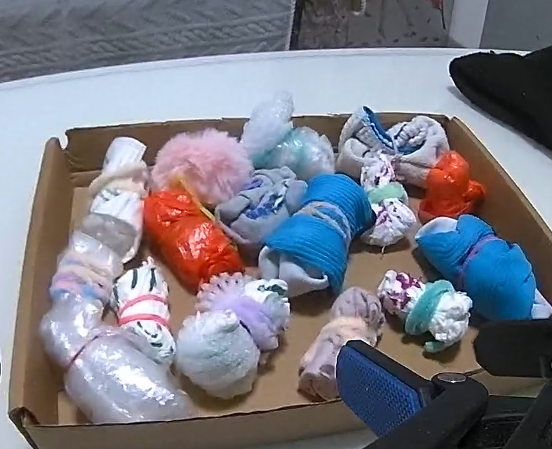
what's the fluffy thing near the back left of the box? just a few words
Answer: a pink fluffy ball
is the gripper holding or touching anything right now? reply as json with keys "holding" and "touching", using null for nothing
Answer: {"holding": null, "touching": null}
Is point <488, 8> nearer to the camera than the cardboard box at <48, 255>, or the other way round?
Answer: cardboard box at <48, 255>
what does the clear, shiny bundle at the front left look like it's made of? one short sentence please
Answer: it looks like it's made of clear plastic wrap or a plastic bag.
